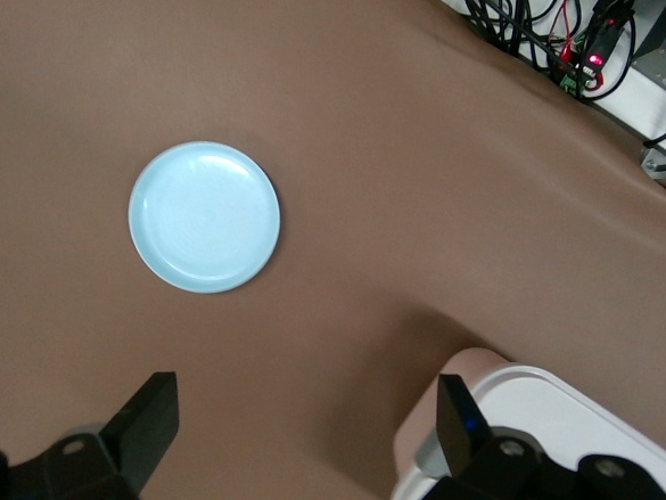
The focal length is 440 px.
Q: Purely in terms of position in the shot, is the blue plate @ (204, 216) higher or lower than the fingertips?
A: higher
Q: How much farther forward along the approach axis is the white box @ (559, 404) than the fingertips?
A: approximately 0.260 m
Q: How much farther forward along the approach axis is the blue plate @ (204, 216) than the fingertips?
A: approximately 0.398 m
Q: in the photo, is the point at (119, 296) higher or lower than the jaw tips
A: higher
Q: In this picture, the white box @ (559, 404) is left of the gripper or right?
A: right
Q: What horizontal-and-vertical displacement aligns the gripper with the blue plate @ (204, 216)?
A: left: 0.155 m, up: 0.046 m
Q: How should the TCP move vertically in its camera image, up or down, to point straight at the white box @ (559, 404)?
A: down
